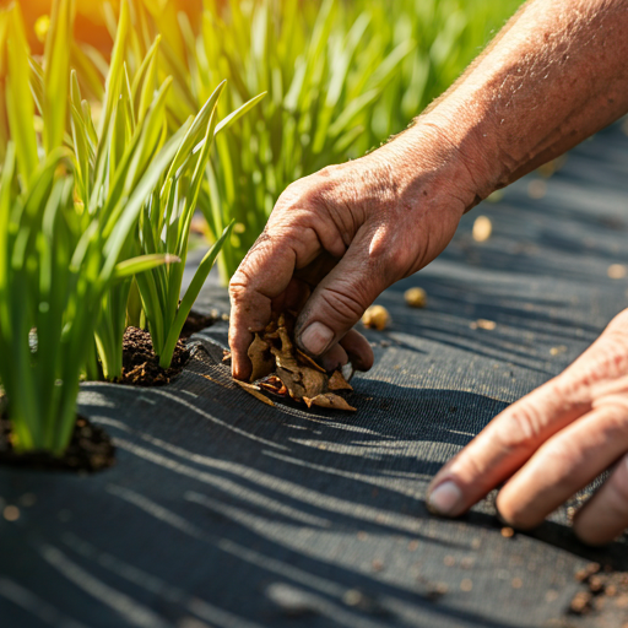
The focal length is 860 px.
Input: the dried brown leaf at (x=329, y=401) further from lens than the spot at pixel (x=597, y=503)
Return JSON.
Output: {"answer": true}
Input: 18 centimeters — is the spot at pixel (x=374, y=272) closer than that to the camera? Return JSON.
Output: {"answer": false}
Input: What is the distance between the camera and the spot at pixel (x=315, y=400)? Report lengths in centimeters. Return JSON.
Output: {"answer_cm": 44.1}
